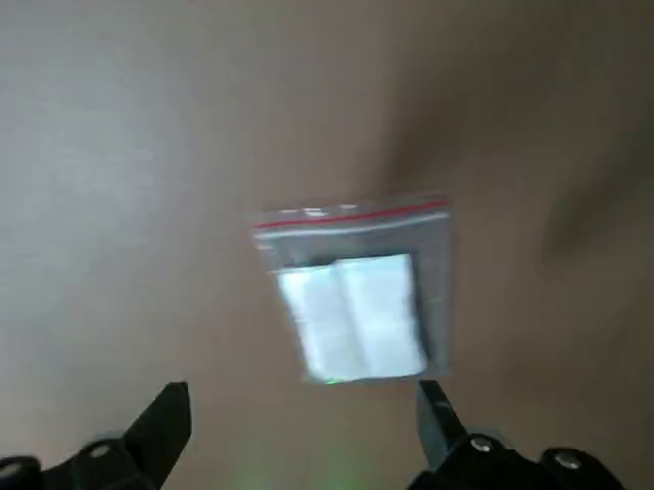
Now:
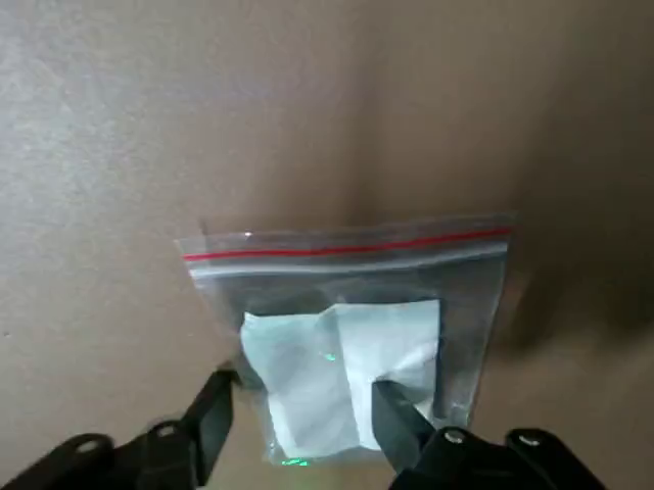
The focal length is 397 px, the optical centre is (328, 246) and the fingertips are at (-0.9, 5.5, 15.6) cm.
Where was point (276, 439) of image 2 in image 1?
[313, 362]
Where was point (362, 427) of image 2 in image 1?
[369, 356]
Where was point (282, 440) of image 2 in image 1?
[318, 363]
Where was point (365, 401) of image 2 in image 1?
[368, 334]
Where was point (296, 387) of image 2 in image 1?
[320, 321]
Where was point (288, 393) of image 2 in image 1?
[316, 325]
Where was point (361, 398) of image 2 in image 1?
[364, 330]
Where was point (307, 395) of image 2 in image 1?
[328, 327]
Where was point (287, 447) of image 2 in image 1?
[322, 370]
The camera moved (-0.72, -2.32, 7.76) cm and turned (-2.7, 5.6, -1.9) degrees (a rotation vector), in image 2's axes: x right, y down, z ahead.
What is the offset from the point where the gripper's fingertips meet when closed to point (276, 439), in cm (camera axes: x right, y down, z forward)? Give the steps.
In image 1: (313, 362)
Lens distortion: small
Corrected for the turn = (313, 362) rotated by (2.7, -5.6, 1.9) degrees = (271, 342)
Disparity in y = 342 - 439 = -97 px
Pixels from centre = 342 - 246 = 96 px
Depth = (focal length × move down - pixels from centre × move ahead) / disparity = (397 × (-2.32) - 96 × 7.76) / (-97) = (-921.04 - 744.96) / (-97) = -1666 / (-97) = 17.2 cm
Right of the camera = (x - centre x) × depth / focal length = (276 - 328) × 17.2 / 397 = -2.3 cm
Down from the camera = (y - centre y) × depth / focal length = (439 - 246) × 17.2 / 397 = 8.4 cm
From the fingertips = (right, down, depth) - fingertips = (-2.3, 8.4, 17.2) - (-0.9, 5.5, 15.6) = (-1.4, 2.9, 1.6) cm
Between the fingers? no
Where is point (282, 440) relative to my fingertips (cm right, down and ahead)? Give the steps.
In image 1: (318, 363)
Lens distortion: small
Corrected for the turn = (318, 363) rotated by (2.7, -5.6, 1.9) degrees = (276, 343)
Disparity in y = 343 - 440 = -97 px
Pixels from centre = 343 - 246 = 97 px
Depth = (focal length × move down - pixels from centre × move ahead) / disparity = (397 × (-2.32) - 97 × 7.76) / (-97) = (-921.04 - 752.72) / (-97) = -1673.76 / (-97) = 17.3 cm
Right of the camera = (x - centre x) × depth / focal length = (282 - 328) × 17.3 / 397 = -2.0 cm
Down from the camera = (y - centre y) × depth / focal length = (440 - 246) × 17.3 / 397 = 8.5 cm
From the fingertips = (right, down, depth) - fingertips = (-2.0, 8.5, 17.3) - (-0.9, 5.5, 15.6) = (-1.1, 3.0, 1.7) cm
Between the fingers? no
